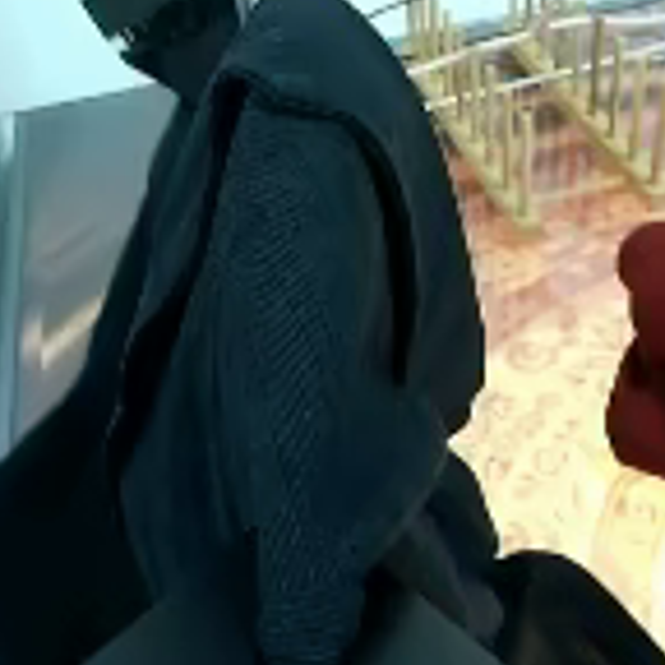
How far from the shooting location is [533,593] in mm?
560

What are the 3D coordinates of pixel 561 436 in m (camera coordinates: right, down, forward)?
(0.145, 0.066, 0.678)

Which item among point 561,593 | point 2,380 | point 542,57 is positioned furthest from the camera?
point 542,57

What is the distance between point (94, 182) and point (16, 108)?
24.8 centimetres

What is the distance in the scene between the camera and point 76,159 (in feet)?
3.399

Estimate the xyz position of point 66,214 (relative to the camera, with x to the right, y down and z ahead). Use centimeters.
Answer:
(-23.9, -10.6, 95.8)

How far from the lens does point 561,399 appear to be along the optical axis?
0.705 m

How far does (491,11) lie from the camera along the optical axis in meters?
1.178

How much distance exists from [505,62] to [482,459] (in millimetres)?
562

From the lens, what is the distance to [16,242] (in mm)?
929

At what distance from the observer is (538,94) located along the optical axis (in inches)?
40.90

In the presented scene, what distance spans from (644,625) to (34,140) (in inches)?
30.68

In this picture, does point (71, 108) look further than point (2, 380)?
Yes

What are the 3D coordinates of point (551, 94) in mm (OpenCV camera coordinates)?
(207, -224, 1036)

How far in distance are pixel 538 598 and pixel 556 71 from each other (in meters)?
0.635

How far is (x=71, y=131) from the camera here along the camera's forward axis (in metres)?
1.085

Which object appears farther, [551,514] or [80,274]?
[80,274]

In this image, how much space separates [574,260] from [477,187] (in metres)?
0.135

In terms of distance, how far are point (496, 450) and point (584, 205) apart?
0.972ft

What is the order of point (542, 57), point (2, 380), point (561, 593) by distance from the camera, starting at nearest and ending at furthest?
point (561, 593) < point (2, 380) < point (542, 57)

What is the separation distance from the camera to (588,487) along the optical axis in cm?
64.1

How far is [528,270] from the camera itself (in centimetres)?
82.5
